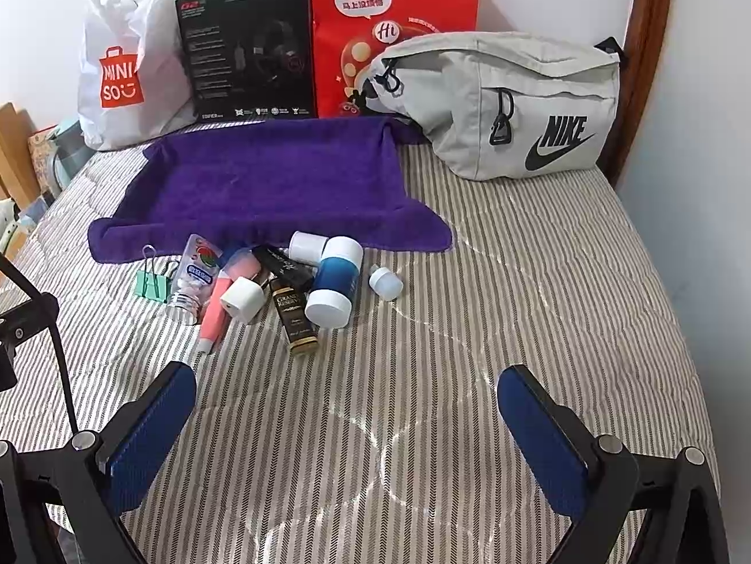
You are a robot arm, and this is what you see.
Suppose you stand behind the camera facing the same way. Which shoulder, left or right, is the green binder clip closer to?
Left.

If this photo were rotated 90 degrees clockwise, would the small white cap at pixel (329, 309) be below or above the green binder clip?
Below.

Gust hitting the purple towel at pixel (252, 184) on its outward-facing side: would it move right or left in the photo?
Right.

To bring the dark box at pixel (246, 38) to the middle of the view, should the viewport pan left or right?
Left.

